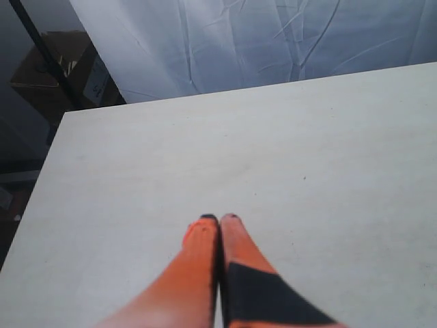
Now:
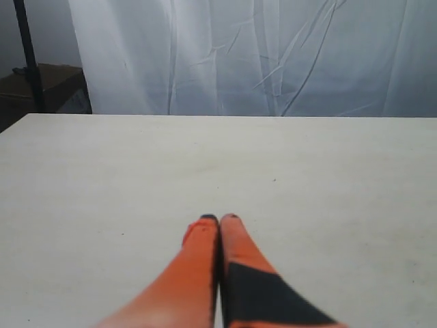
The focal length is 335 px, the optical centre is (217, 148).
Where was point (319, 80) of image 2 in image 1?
[344, 19]
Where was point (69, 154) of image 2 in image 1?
[119, 166]
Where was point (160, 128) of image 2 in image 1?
[189, 118]
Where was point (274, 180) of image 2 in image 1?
[304, 178]
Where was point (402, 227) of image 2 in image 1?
[420, 225]
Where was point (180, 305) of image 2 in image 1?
on the gripper
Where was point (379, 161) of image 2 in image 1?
[405, 139]
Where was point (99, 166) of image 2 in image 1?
[148, 179]
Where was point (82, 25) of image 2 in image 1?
[85, 11]
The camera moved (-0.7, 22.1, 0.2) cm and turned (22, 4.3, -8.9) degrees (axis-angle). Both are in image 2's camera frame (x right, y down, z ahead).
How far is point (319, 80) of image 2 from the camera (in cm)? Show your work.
In image 1: (344, 19)
Lens distortion: small
Without the rotation = (344, 19) rotated by (-22, -4.3, 8.9) degrees = (317, 172)
Shift in y = 172 − 80 = 92 px
Pixels from centre = 172 − 148 = 24 px
Depth = (focal length × move down − pixels from centre × move ahead) / shift = (335 × 22.1 − 24 × 0.2) / 92 = (7403.5 − 4.8) / 92 = 7398.7 / 92 = 80.4 cm
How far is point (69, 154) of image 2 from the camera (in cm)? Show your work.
In image 1: (119, 166)
Lens distortion: small
Without the rotation = (119, 166) rotated by (-22, -4.3, 8.9) degrees = (68, 286)
Shift in y = 286 − 154 = 132 px
Pixels from centre = 286 − 148 = 138 px
Depth = (focal length × move down − pixels from centre × move ahead) / shift = (335 × 22.1 − 138 × 0.2) / 132 = (7403.5 − 27.6) / 132 = 7375.9 / 132 = 55.9 cm
